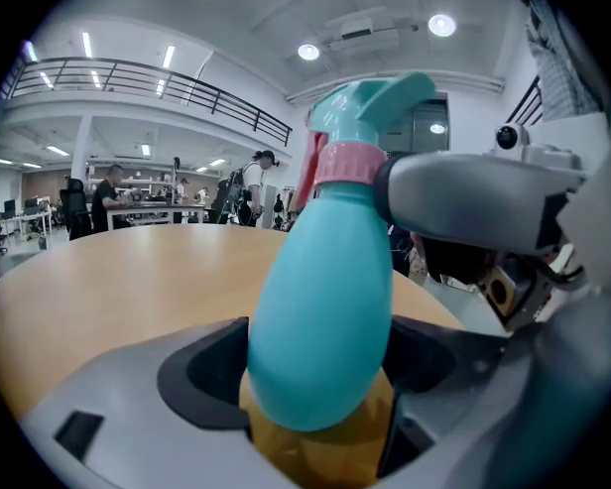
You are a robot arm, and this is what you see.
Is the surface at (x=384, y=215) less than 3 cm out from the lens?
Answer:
No.
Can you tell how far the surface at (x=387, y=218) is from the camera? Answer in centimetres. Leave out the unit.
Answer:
5.6
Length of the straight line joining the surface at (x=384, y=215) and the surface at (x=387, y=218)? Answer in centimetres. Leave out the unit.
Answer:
0.2
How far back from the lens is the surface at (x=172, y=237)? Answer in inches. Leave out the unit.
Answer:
13.9
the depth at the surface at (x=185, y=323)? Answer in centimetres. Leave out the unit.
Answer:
11.4
